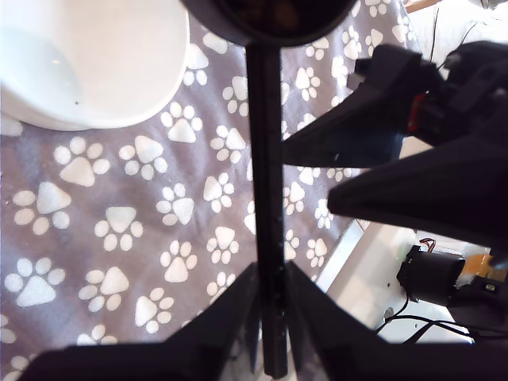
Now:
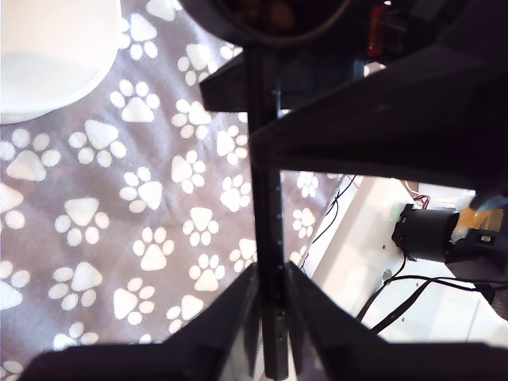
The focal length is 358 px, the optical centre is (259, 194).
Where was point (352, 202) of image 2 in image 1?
[361, 237]
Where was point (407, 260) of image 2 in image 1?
[409, 301]
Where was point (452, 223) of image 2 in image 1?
[458, 269]
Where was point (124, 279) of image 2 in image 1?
[148, 288]
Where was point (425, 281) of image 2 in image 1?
[426, 323]
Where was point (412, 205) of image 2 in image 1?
[418, 247]
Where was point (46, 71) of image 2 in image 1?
[119, 91]
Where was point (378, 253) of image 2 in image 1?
[382, 290]
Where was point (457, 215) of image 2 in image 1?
[463, 262]
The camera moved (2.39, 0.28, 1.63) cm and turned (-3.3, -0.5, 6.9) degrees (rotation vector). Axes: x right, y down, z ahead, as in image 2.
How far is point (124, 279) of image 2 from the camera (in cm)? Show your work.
Match in image 1: (148, 288)
Lens distortion: small
Corrected for the turn = (148, 288) rotated by (3.3, 0.5, -6.9) degrees = (164, 278)
Disparity in x = 164 − 124 = 40 px
Pixels from centre = 164 − 259 = -95 px
Depth = (focal length × move right − pixels from centre × move ahead) ÷ disparity = (358 × 2.39 − (-95) × 1.63) ÷ 40 = (855.62 − (-154.85)) ÷ 40 = 1010.47 ÷ 40 = 25.3 cm
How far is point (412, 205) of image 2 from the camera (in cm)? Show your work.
Match in image 1: (418, 247)
Lens distortion: small
Corrected for the turn = (418, 247) rotated by (3.3, 0.5, -6.9) degrees = (425, 207)
Disparity in x = 425 − 412 = 13 px
Pixels from centre = 425 − 259 = 166 px
Depth = (focal length × move right − pixels from centre × move ahead) ÷ disparity = (358 × 2.39 − 166 × 1.63) ÷ 13 = (855.62 − 270.58) ÷ 13 = 585.04 ÷ 13 = 45.0 cm
